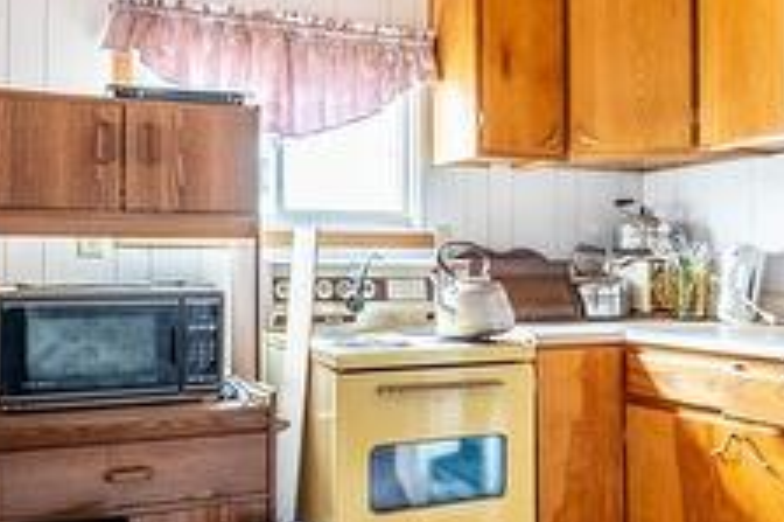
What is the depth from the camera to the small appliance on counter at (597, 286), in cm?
305.3
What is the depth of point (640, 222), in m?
3.13
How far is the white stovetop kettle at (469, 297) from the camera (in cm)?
250.4
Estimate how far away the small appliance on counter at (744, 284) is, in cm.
280.5
